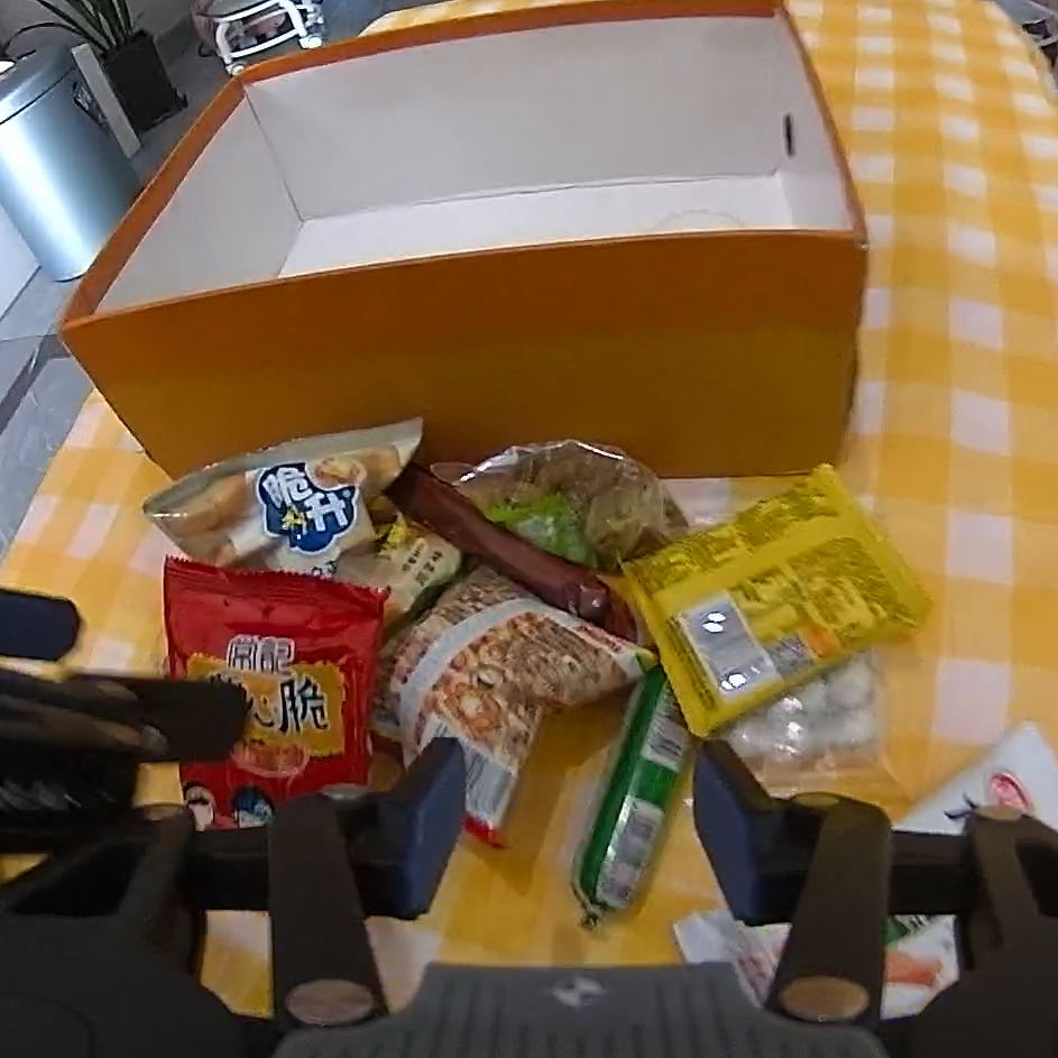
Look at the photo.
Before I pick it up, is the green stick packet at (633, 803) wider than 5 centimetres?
no
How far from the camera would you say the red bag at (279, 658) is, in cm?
around 24.8 centimetres
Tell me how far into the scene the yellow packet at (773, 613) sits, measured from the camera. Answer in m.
around 0.271 metres
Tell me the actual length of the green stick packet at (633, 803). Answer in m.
around 0.077 metres
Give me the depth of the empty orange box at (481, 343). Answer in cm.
around 27.0 centimetres
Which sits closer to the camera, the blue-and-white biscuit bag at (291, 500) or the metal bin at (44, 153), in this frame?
the blue-and-white biscuit bag
